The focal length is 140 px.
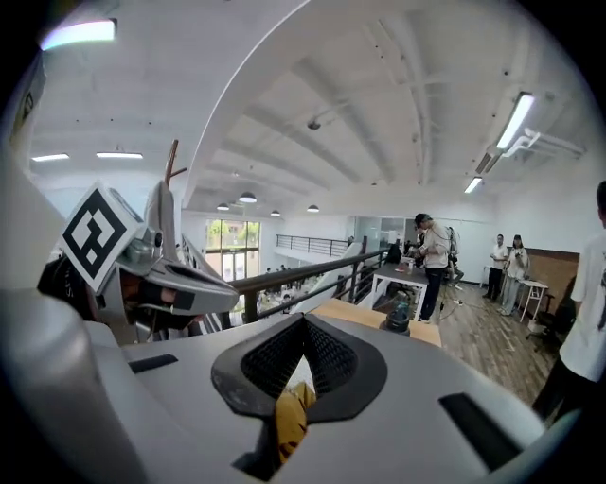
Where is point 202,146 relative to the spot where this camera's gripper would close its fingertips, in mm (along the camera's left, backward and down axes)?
(1116, -1067, -1112)

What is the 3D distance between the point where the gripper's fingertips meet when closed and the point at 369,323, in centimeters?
89.3

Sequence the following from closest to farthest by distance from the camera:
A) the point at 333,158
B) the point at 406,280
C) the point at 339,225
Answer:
1. the point at 406,280
2. the point at 333,158
3. the point at 339,225

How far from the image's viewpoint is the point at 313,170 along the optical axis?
4925mm

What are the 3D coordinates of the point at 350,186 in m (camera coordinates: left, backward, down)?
(-2.080, -6.024, -2.587)

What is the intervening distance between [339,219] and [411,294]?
4660 millimetres

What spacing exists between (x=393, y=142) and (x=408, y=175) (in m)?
2.071

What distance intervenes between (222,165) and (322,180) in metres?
3.893

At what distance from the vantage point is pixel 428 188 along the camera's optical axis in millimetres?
4118

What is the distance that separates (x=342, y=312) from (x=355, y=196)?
605.7cm

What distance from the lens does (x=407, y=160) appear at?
10.566 feet

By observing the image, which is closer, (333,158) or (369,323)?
(369,323)

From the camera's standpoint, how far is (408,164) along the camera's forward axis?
3392 mm

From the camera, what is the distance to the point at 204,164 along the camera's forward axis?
1555 millimetres

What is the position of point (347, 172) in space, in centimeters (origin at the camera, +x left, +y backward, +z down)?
(-151.4, -469.1, -256.4)

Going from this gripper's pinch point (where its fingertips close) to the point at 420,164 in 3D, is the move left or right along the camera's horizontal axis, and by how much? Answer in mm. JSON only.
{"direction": "right", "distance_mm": 3302}

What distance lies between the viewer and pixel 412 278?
1734 mm

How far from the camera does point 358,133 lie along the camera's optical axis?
8.241ft

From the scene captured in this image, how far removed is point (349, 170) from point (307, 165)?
1538mm

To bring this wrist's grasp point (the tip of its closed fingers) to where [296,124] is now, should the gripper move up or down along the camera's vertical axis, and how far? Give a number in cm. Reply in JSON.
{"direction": "up", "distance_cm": 262.3}

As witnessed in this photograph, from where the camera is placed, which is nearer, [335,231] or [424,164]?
[424,164]

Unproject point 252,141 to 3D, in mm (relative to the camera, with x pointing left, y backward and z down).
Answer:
(1350, -3067, -2634)

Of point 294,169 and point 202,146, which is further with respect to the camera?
point 294,169

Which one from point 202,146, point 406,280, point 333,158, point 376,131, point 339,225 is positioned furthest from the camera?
point 339,225

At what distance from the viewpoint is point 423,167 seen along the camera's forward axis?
2974 millimetres

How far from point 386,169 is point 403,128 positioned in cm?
212.4

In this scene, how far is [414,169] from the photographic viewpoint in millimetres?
3602
